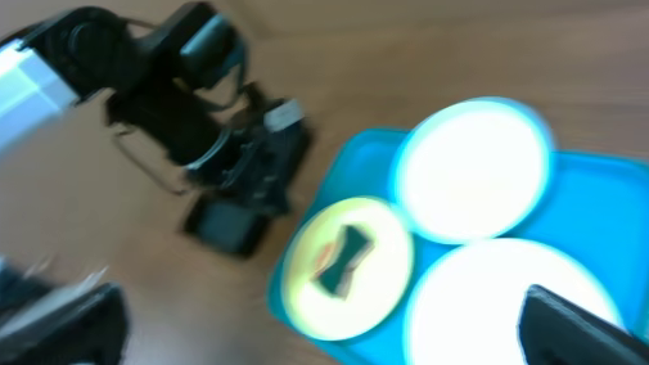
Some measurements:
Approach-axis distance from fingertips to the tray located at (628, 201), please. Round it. about 11 inches
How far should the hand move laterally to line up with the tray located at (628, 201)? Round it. 12 inches to the right
